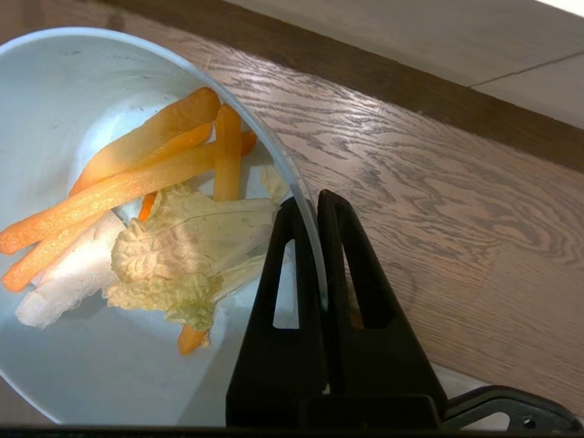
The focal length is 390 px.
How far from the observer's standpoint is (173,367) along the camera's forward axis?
14.4cm

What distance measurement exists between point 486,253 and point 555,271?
129 millimetres

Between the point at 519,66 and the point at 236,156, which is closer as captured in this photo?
the point at 236,156

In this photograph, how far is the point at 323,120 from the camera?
2.265 feet

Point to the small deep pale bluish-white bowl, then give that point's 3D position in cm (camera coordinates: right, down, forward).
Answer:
(13, 182), at (-9.1, -1.2, 12.5)

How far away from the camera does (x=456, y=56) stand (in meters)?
0.444

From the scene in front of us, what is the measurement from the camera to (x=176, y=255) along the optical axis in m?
0.129

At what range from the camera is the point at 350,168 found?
2.305 feet

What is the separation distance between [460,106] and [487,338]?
434 mm

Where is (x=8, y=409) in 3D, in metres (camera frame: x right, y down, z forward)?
(-0.628, 0.421, 0.837)

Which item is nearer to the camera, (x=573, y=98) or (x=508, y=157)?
(x=573, y=98)

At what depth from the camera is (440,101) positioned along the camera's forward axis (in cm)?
67.1

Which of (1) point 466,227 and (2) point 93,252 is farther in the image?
(1) point 466,227

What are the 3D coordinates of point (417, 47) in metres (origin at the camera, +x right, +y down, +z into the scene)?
(0.146, -0.202, 0.464)

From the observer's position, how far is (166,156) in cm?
12.4

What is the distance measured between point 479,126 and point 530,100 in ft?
0.540

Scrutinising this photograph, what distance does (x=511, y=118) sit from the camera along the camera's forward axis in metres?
0.670

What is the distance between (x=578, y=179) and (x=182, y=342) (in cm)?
76.8
